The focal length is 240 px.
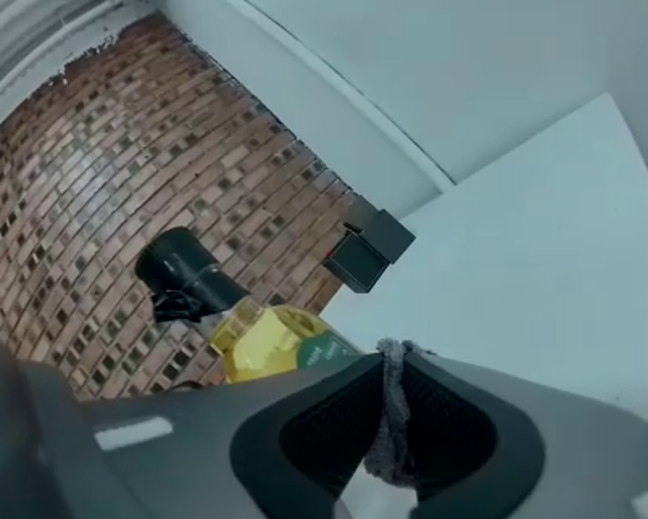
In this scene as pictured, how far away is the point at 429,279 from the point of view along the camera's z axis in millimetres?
315

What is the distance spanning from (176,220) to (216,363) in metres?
0.467

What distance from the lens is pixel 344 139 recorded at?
2.364 feet

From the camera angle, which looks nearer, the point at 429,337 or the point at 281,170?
the point at 429,337

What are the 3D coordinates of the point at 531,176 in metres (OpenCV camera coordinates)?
(0.273, -0.112, 0.236)

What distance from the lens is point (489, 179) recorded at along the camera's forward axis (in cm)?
35.8

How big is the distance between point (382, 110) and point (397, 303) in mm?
481

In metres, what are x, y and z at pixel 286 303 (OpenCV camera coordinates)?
(-0.127, 0.146, 0.832)

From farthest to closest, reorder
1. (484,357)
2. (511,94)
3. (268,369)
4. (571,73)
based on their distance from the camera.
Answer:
(511,94) > (571,73) > (484,357) > (268,369)

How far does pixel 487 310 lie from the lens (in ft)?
0.588

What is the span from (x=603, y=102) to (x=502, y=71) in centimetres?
18.2

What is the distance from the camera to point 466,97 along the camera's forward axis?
1.167ft

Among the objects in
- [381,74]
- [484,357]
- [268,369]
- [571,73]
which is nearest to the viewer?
[268,369]

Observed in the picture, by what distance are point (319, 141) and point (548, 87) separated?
0.720 metres

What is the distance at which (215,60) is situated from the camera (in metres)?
0.881

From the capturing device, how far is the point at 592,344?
0.078 m

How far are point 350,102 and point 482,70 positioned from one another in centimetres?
34.6

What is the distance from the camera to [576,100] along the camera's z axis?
0.202m

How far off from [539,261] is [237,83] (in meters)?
1.178

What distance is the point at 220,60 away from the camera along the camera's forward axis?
86.2 centimetres

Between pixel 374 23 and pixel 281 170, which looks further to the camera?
pixel 281 170

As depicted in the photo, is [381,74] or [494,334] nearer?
[494,334]

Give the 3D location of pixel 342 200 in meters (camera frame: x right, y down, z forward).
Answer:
(0.065, -0.224, 0.918)
